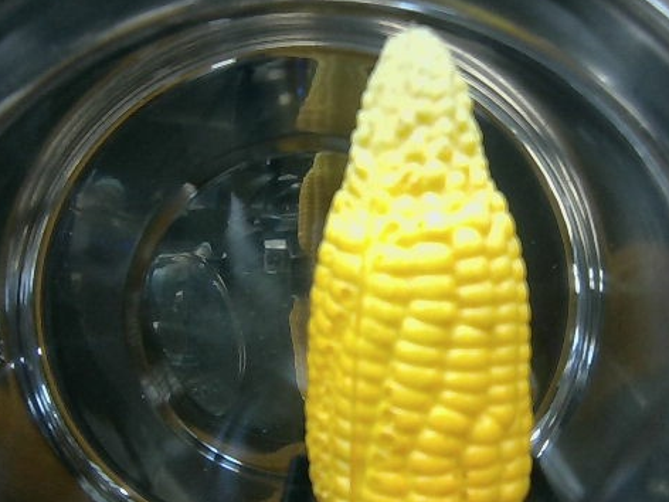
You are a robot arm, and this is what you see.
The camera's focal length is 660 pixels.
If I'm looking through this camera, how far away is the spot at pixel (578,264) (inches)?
About 8.6 in
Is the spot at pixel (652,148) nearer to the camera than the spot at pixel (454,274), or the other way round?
The spot at pixel (454,274)
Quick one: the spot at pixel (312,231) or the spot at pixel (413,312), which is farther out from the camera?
The spot at pixel (312,231)
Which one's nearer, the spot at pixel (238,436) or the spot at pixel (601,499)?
The spot at pixel (601,499)
